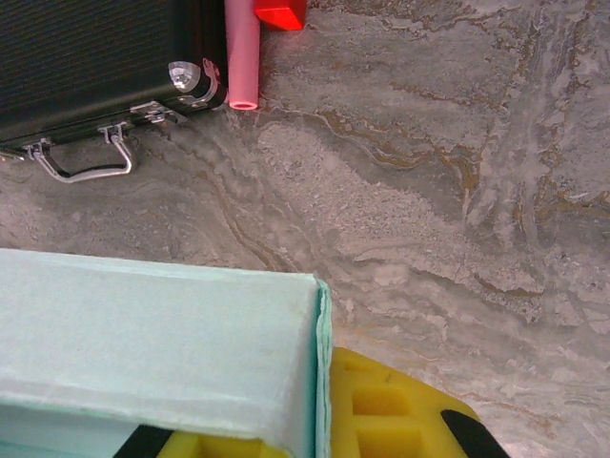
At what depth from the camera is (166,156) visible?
33.1 cm

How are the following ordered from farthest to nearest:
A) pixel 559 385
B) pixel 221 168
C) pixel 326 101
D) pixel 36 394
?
pixel 221 168, pixel 326 101, pixel 559 385, pixel 36 394

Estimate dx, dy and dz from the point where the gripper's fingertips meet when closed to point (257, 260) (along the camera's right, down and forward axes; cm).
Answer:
(-4.0, -1.0, 20.3)

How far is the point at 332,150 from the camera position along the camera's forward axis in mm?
279

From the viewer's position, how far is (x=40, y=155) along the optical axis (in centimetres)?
34.3

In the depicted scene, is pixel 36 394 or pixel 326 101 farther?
pixel 326 101

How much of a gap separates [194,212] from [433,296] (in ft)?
0.664

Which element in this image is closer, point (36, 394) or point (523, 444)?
point (36, 394)

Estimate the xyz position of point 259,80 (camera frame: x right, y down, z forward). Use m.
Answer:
(-0.038, -0.121, 0.302)

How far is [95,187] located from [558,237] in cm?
38.5

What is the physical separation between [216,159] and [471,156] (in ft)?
0.646

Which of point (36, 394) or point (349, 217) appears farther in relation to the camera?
point (349, 217)

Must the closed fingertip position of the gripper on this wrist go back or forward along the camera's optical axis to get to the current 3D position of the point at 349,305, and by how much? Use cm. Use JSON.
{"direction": "forward", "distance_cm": 17.8}

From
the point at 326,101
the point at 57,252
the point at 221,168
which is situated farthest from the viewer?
the point at 57,252

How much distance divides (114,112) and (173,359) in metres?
0.282

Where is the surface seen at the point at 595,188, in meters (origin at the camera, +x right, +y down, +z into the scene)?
(0.175, -0.025, 0.223)

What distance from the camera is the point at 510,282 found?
0.236m

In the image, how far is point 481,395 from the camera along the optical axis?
239 mm

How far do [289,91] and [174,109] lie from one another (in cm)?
9.0

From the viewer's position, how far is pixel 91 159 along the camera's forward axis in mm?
361

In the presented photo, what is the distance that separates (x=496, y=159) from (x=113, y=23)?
11.33 inches

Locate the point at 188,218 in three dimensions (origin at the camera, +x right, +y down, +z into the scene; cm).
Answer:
(-10.2, -0.9, 32.1)

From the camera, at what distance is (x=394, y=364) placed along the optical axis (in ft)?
0.849

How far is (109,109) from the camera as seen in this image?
28.4 centimetres

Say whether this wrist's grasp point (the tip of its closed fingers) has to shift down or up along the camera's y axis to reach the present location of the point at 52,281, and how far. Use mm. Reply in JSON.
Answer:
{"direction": "up", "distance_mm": 24}

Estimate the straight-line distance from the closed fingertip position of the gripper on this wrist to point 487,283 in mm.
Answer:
188

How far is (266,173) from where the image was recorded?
0.975ft
